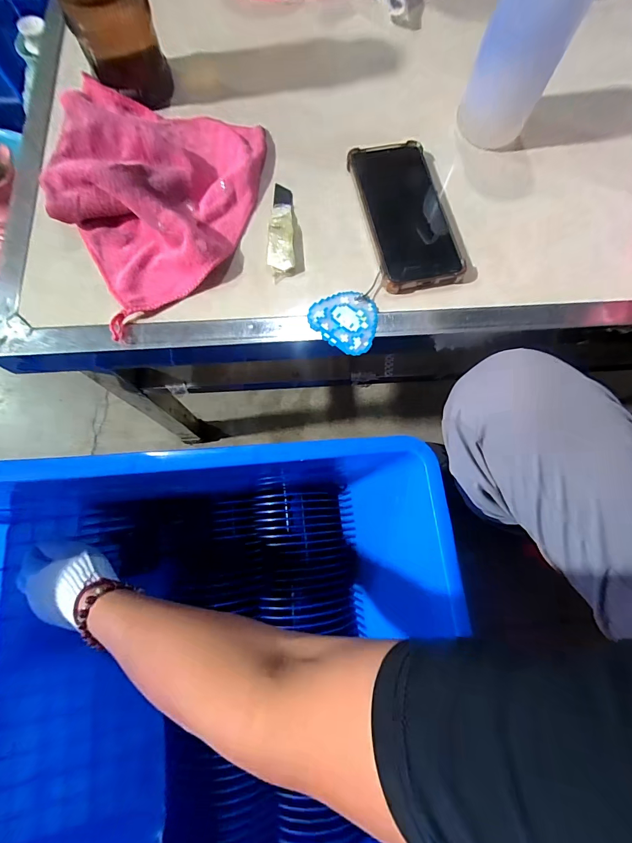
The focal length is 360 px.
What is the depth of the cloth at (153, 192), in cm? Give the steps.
Edge pixels: (184, 117), (116, 340)
True size ≈ 21.5 cm
Size in the image = √((184 − 116)² + (340 − 117)²) = 233 px
Distance from the camera = focal length × true size / size in the image = 360 × 21.5 / 233 = 33.2 cm
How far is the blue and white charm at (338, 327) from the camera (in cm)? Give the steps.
Edge pixels: (307, 318), (378, 318)
True size ≈ 6.4 cm
Size in the image = 378 − 307 = 71 px
Distance from the camera = focal length × true size / size in the image = 360 × 6.4 / 71 = 32.5 cm
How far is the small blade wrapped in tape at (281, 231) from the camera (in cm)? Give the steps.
Edge pixels: (278, 184), (278, 278)
True size ≈ 9.1 cm
Size in the image = 278 − 184 = 94 px
Distance from the camera = focal length × true size / size in the image = 360 × 9.1 / 94 = 34.9 cm
